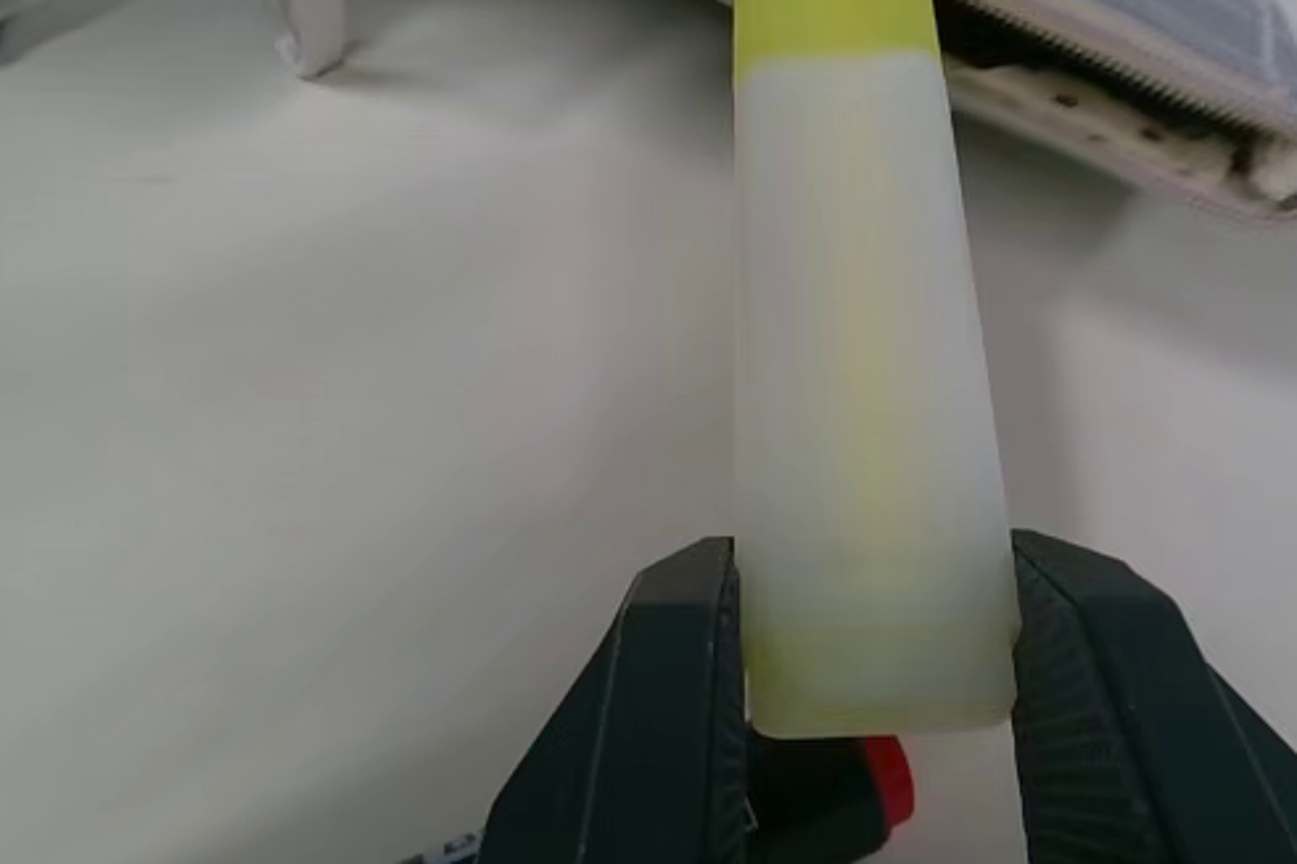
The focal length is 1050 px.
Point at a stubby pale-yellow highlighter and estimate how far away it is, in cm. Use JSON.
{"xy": [873, 532], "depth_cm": 8.9}
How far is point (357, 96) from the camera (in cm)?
19.3
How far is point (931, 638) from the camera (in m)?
0.09
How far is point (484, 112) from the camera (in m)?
0.19
